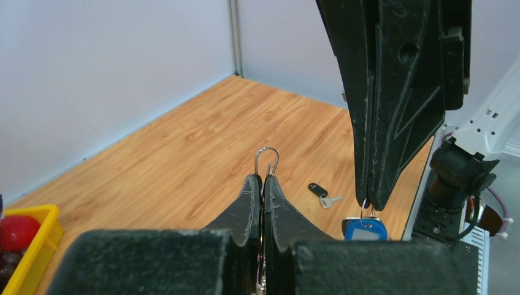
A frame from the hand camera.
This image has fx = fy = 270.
1. If the gripper picked up the blue tag at pixel column 367, row 230, would it bring it closer to the camera or farther from the camera to place it at the thin silver key at pixel column 325, row 201?
farther
2. In the frame, are the jaws right or left of the thin silver key at pixel column 325, row 201?
left
3. Could you check whether the blue tag at pixel column 367, row 230 is right or left of the gripper in this image?
right
